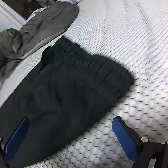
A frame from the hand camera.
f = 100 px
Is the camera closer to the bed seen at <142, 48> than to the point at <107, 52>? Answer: yep
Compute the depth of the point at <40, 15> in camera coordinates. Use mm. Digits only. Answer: 730
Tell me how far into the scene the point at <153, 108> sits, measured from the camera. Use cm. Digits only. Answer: 9.6
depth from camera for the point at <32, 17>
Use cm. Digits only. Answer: 75.1
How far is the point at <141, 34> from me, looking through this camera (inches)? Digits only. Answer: 6.4
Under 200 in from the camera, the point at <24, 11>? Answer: yep
